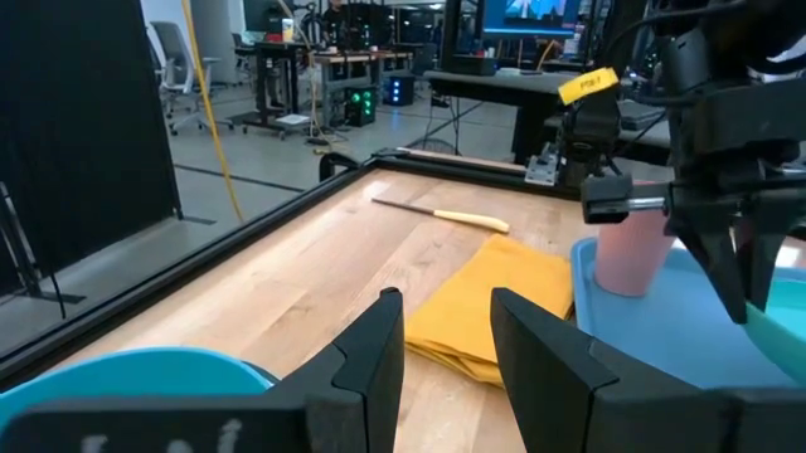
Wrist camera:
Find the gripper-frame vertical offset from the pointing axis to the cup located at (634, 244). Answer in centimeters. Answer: down 9.3 centimeters
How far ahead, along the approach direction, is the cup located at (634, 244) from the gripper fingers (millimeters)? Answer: 274 millimeters
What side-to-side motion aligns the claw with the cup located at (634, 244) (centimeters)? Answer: right 21.2 centimeters
